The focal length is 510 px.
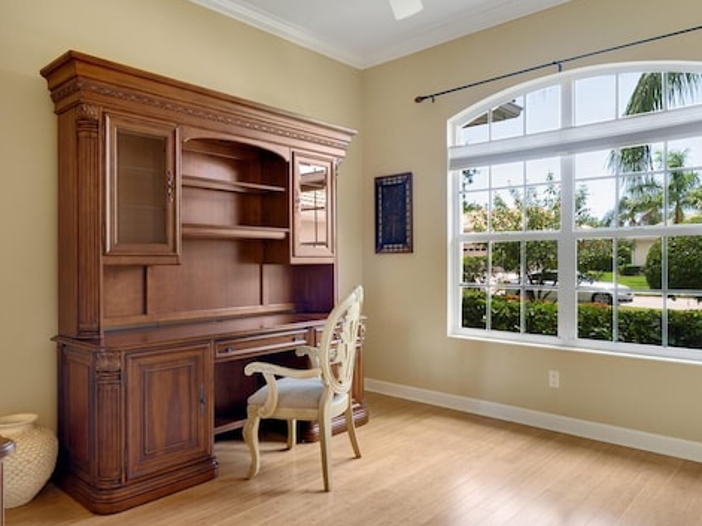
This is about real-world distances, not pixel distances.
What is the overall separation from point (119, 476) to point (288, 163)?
222cm

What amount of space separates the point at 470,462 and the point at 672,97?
2.67 metres

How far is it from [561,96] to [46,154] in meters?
3.43

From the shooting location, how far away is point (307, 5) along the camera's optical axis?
3.84m

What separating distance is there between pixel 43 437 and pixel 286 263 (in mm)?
1778

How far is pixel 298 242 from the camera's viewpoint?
3.74 m

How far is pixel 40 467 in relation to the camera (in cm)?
267

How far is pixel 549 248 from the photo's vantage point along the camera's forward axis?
3.80 metres

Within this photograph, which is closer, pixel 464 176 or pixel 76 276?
pixel 76 276

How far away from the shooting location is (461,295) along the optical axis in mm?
4323

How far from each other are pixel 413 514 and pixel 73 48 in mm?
3226

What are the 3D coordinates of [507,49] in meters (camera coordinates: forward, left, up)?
(3.87, -1.20, 1.64)

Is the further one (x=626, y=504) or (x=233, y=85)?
(x=233, y=85)

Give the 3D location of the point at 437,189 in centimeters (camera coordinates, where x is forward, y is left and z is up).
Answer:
(434, -74, 63)

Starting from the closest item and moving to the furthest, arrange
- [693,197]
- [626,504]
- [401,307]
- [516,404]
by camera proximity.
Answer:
[626,504] → [693,197] → [516,404] → [401,307]

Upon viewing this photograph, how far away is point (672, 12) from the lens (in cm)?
314

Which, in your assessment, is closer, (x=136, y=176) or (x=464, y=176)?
(x=136, y=176)

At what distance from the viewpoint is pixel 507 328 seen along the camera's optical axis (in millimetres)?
4048

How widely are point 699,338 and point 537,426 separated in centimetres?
123

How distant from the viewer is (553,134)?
370cm

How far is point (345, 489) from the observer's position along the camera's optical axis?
278 centimetres

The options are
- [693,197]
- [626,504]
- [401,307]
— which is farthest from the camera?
[401,307]

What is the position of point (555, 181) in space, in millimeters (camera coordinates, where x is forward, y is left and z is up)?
(3761, -1523, 612)
